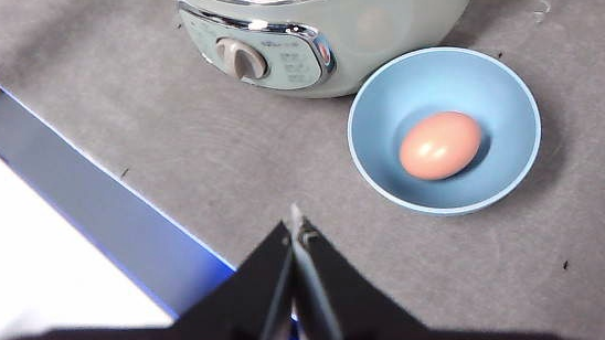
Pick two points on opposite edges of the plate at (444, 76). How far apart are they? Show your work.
True span ≈ 12.2 cm
Edge pixels: (348, 131), (540, 131)
Span in pixels = 540 - 348 = 192 px
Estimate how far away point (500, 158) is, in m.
0.341
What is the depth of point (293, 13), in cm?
30.6
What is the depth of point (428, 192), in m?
0.350
